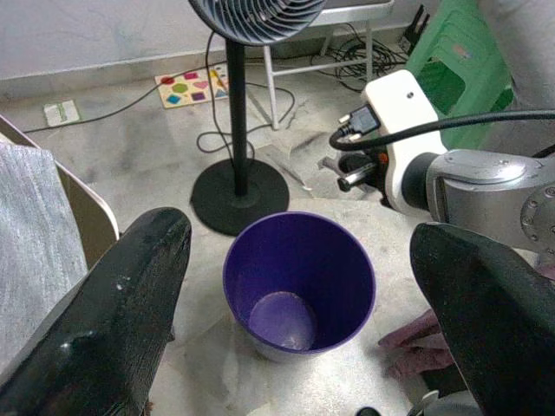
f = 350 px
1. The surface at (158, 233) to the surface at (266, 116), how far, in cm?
~122 cm
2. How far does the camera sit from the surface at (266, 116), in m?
~1.26 m
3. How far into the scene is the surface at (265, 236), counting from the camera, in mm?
~715 mm
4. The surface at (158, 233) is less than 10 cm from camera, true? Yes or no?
Yes
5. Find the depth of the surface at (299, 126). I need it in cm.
~125 cm
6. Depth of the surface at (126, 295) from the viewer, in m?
~0.06 m
